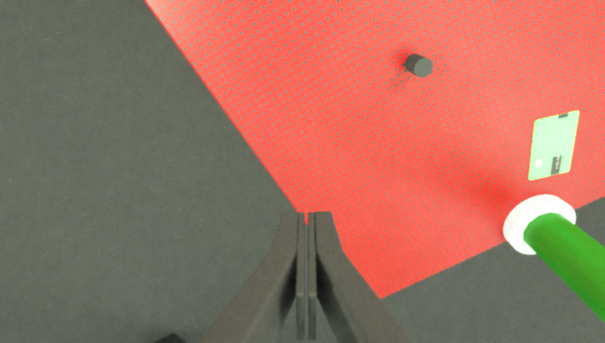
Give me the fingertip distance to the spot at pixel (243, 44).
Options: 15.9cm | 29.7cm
29.7cm
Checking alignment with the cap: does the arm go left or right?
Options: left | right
right
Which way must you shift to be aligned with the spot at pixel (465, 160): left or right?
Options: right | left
right
